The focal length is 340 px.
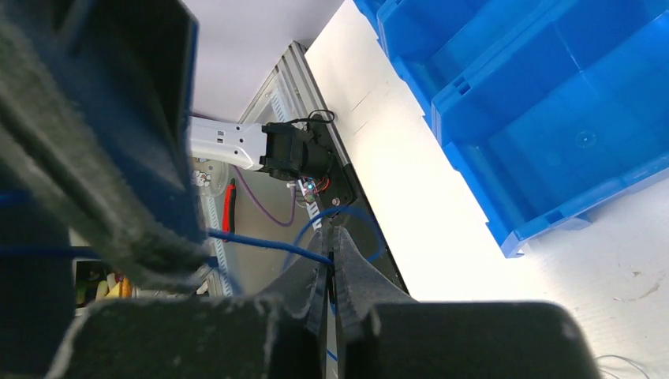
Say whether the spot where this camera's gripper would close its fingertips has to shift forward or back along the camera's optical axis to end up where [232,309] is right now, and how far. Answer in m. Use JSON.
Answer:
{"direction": "back", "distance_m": 0.117}

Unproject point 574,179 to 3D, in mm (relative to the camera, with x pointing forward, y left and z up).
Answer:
(343, -243, 13)

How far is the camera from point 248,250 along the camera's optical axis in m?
0.79

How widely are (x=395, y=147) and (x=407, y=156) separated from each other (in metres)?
0.03

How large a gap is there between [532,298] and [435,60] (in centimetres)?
32.6

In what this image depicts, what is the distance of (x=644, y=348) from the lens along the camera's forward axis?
295 millimetres

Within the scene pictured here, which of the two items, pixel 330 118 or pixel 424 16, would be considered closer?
pixel 424 16

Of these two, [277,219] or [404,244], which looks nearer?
[404,244]

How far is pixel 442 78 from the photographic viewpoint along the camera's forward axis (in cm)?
46.4

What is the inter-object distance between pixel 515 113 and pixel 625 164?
0.368ft

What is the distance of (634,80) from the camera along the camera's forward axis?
0.32 m

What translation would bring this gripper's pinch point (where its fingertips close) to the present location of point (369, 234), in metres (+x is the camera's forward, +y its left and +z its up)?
(0.383, -0.055, -0.048)

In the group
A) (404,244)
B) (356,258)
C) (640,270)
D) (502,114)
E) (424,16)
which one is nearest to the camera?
(356,258)

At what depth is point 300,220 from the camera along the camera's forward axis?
66.0 cm

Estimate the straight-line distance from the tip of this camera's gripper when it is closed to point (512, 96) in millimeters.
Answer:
294

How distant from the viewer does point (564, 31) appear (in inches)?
11.38

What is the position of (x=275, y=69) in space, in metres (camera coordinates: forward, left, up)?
(0.786, 0.138, 0.285)

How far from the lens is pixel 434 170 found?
46.2 cm

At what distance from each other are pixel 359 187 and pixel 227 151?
0.21 meters

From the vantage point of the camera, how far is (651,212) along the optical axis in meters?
0.30

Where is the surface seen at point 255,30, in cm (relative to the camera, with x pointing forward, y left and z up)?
(70.3, 16.6, 33.6)

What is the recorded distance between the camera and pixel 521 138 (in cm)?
38.3

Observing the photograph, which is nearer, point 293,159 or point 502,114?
point 502,114

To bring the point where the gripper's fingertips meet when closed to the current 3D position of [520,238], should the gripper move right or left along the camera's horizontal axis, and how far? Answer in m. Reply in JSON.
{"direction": "right", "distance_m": 0.150}

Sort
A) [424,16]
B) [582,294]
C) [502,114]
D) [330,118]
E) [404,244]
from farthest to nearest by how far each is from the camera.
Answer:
[330,118] → [404,244] → [424,16] → [502,114] → [582,294]

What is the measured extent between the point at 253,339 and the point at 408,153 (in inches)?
19.07

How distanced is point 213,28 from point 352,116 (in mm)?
345
